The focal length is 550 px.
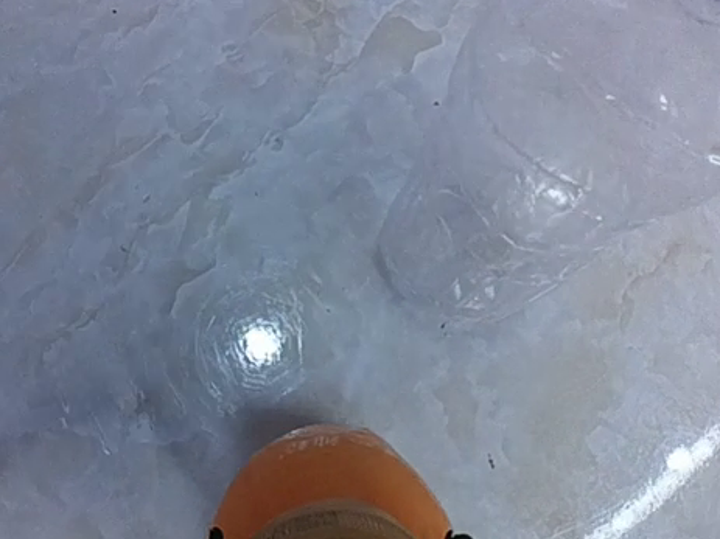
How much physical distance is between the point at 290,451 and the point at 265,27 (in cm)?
19.2

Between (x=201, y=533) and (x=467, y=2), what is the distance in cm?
27.1

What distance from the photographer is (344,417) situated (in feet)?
0.656

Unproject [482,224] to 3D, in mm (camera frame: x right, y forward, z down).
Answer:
(52, 227, -19)

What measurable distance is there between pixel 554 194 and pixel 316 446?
168 mm

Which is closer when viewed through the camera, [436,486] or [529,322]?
[436,486]

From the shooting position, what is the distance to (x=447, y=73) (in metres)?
0.243

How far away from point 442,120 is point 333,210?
0.217ft

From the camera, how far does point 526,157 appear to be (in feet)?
0.783

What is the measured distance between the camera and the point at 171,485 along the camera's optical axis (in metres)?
0.184

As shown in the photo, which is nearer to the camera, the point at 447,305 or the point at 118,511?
the point at 118,511

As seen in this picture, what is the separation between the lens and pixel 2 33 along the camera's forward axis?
0.701ft

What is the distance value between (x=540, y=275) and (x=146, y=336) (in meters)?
0.162

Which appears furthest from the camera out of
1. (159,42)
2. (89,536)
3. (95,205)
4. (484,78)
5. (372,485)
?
(484,78)

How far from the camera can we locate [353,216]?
0.718 feet

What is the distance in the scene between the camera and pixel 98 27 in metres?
0.222

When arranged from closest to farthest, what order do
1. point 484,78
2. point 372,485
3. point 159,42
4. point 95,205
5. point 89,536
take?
point 372,485
point 89,536
point 95,205
point 159,42
point 484,78

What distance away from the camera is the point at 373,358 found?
20.7 centimetres

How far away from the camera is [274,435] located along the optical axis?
0.195 metres

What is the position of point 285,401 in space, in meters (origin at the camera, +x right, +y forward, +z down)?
(-0.027, 0.198, 0.049)

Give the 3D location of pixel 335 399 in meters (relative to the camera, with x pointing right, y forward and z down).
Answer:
(-0.009, 0.201, 0.049)

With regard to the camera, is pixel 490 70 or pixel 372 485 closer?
pixel 372 485

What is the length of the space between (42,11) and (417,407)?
255mm
